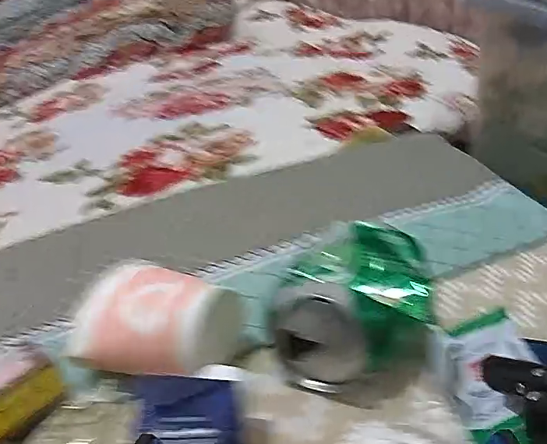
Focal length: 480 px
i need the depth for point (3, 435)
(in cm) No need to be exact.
20 centimetres
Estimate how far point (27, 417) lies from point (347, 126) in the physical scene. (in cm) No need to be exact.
63 centimetres
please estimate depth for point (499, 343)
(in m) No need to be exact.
0.23 metres
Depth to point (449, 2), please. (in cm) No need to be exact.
121 centimetres
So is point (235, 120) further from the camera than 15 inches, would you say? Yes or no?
yes
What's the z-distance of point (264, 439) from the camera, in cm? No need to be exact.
22 centimetres
